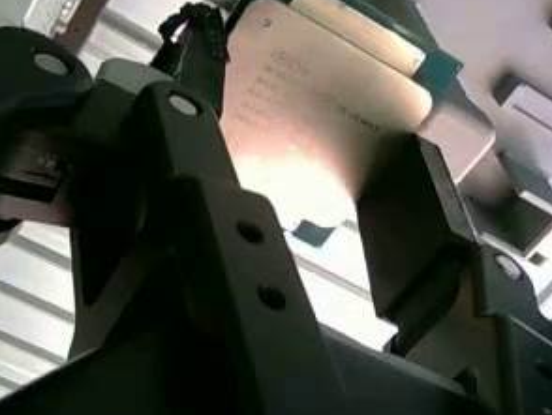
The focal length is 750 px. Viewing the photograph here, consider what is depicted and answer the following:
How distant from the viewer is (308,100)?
15.0 centimetres

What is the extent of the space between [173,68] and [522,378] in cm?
8.1

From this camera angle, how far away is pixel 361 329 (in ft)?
1.67

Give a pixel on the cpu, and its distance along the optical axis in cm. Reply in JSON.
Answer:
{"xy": [335, 79], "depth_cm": 14.7}

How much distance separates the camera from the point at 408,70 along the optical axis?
148 millimetres

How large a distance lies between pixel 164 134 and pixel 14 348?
45.2cm

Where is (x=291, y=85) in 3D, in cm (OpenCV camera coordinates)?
(0.3, -2.4, 14.8)

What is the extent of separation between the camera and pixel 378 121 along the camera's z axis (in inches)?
6.01

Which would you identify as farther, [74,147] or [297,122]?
[297,122]

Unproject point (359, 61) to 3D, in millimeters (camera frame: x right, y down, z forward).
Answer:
(16, -29, 145)

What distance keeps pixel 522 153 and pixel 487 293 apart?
337 mm

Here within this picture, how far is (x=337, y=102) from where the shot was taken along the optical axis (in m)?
0.15

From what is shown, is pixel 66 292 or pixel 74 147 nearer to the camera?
pixel 74 147

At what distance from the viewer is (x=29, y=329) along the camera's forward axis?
0.50m

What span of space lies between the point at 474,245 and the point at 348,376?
0.05 metres

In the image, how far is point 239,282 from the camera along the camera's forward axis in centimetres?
8.1

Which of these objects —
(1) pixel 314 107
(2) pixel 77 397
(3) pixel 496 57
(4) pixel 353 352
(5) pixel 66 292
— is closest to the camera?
(2) pixel 77 397

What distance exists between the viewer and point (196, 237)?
0.284ft
